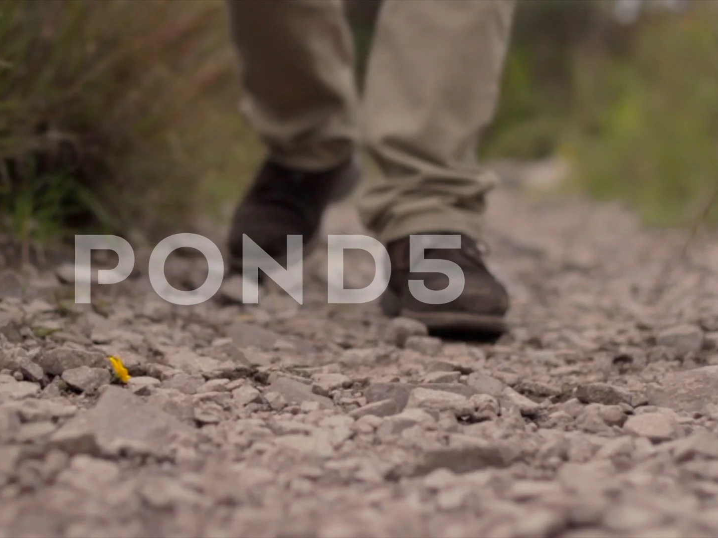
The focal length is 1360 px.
Input: Estimate the distance between the camera and the boot sole seen at column 448, row 320.
Output: roughly 137 centimeters
Input: Looking at the hiking boot seen at column 458, row 311, how wide is it?
Output: roughly 10 centimeters
Input: How far away does the small stone seen at column 456, row 461 sit from the point where this was shot?
Output: roughly 99 centimeters
Input: What's the straight distance from the small stone seen at column 456, row 461 over to the hiking boot seen at column 458, row 311?
Output: roughly 39 centimeters
Input: What does the small stone seen at column 456, row 461 measure lengthwise?
Output: roughly 9 centimeters
Input: Tell me the distance from the camera to the hiking boot seen at column 458, row 311.
Output: roughly 137 centimeters
